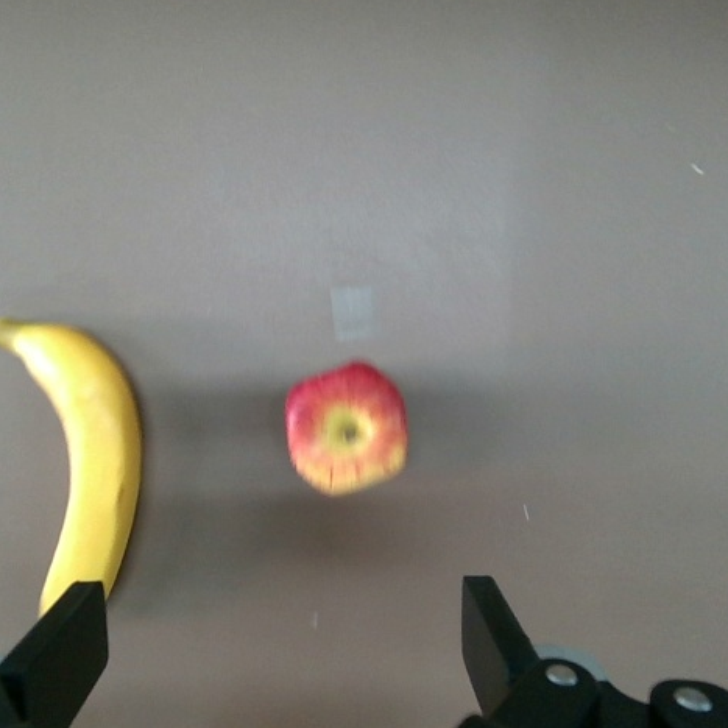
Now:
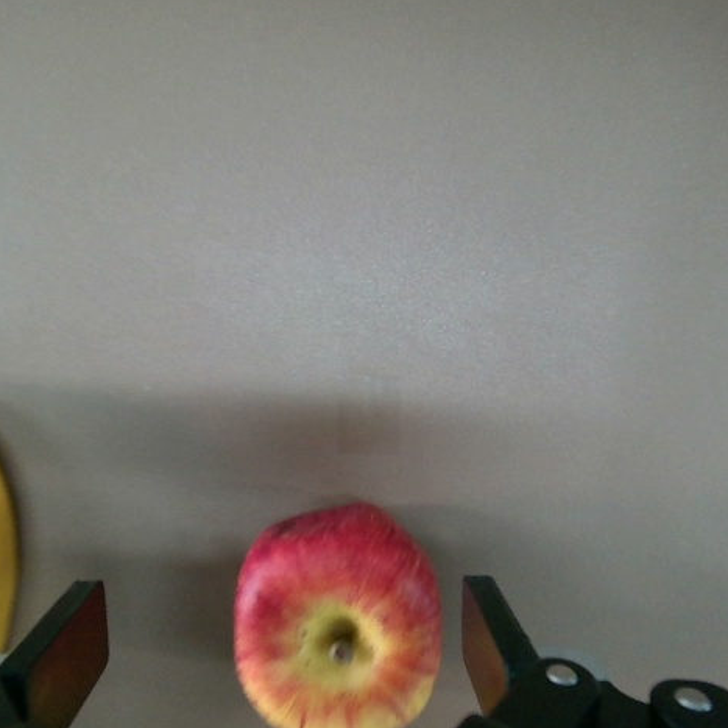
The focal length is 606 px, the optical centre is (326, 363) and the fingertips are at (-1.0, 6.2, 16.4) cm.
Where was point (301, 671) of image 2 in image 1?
[327, 449]
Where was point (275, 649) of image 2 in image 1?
[310, 440]
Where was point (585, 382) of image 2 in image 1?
[489, 273]
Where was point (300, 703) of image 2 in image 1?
[328, 466]
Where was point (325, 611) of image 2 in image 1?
[337, 416]
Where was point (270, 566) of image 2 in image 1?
[303, 397]
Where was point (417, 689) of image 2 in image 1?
[393, 453]
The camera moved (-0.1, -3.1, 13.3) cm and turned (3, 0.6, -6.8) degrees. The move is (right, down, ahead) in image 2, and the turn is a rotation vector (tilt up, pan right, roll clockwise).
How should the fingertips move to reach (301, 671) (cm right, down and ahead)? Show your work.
In image 1: (327, 449)
Lens distortion: small
Without the rotation = (327, 449) rotated by (-3, -0.6, 6.8) degrees = (308, 481)
Shift in y = 481 - 671 = -190 px
Pixels from centre = 481 - 363 = 118 px
Depth = (focal length × move down - pixels from centre × move ahead) / shift = (606 × (-3.1) - 118 × 13.3) / (-190) = (-1878.6 - 1569.4) / (-190) = -3448 / (-190) = 18.1 cm
Right of the camera = (x - centre x) × depth / focal length = (301 - 326) × 18.1 / 606 = -0.7 cm
Down from the camera = (y - centre y) × depth / focal length = (671 - 363) × 18.1 / 606 = 9.2 cm
Offset = (right, down, depth) - fingertips = (-0.7, 9.2, 18.1) - (-1.0, 6.2, 16.4) = (0.3, 3.0, 1.7) cm
Between the fingers? no
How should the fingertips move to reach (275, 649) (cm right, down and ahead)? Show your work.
In image 1: (310, 440)
Lens distortion: small
Without the rotation = (310, 440) rotated by (-3, -0.6, 6.8) degrees = (293, 470)
Shift in y = 470 - 649 = -179 px
Pixels from centre = 470 - 363 = 107 px
Depth = (focal length × move down - pixels from centre × move ahead) / shift = (606 × (-3.1) - 107 × 13.3) / (-179) = (-1878.6 - 1423.1) / (-179) = -3301.7 / (-179) = 18.4 cm
Right of the camera = (x - centre x) × depth / focal length = (275 - 326) × 18.4 / 606 = -1.5 cm
Down from the camera = (y - centre y) × depth / focal length = (649 - 363) × 18.4 / 606 = 8.7 cm
Offset = (right, down, depth) - fingertips = (-1.5, 8.7, 18.4) - (-1.0, 6.2, 16.4) = (-0.5, 2.5, 2.0) cm
Between the fingers? no
